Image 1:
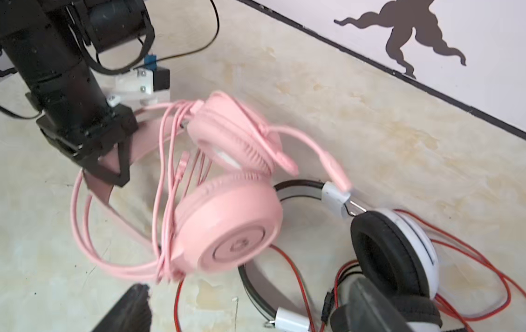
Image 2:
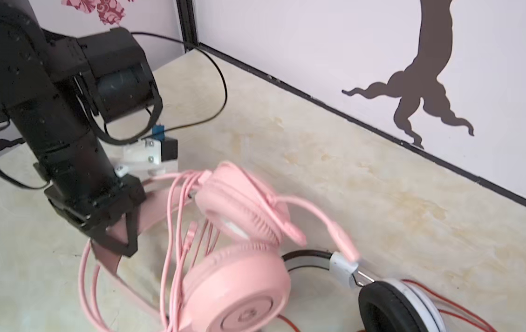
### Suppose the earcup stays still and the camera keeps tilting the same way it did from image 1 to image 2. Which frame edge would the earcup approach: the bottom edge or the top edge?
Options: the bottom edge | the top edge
the bottom edge

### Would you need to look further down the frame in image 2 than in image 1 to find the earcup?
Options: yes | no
yes

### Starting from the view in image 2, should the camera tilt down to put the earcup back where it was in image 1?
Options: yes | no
yes

